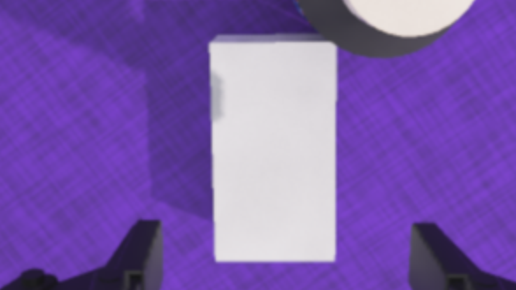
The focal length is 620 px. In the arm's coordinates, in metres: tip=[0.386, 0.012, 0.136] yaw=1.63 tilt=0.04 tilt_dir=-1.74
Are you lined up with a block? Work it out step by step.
Block: pixel (274, 148)
Where the gripper would land: (281, 172)
Gap right in the image ≈ -0.002 m
Gap up in the image ≈ 0.009 m
Image right, in the arm's axes = (cos(yaw), sin(yaw)) = (cos(1.63), sin(1.63)) = (-0.059, 0.998)
Image up, in the arm's axes = (-sin(yaw), cos(yaw)) = (-0.998, -0.059)
Move = gap right * image right + gap up * image up = -0.002 * (-0.059, 0.998) + 0.009 * (-0.998, -0.059) = (-0.009, -0.003) m
Goal = tip + move = (0.386, 0.012) + (-0.009, -0.003) = (0.377, 0.009) m
Distance to move = sqrt((-0.009)^2 + (-0.003)^2) = 0.009 m
Lined up (within 0.02 m)? 0.009 < 0.02, so yes
